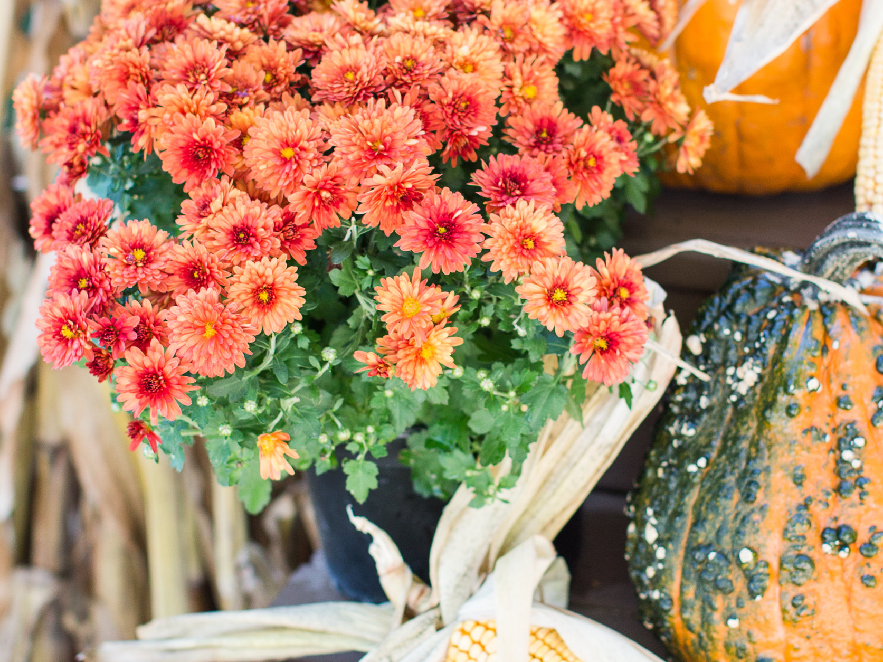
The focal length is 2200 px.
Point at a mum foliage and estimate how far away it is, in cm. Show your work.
Position in the image: (352, 182)
Opposite edges: (44, 307), (667, 64)
Size in the image = √((667 − 44)² + (307 − 64)²) = 669 px
True size ≈ 29.6 cm
Distance = focal length × true size ÷ size in the image = 2200 × 29.6 ÷ 669 = 97.3 cm
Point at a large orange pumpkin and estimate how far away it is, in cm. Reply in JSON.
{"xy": [849, 489], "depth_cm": 103.1}
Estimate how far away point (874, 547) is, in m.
1.025
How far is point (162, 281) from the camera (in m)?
0.916
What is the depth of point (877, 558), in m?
1.027
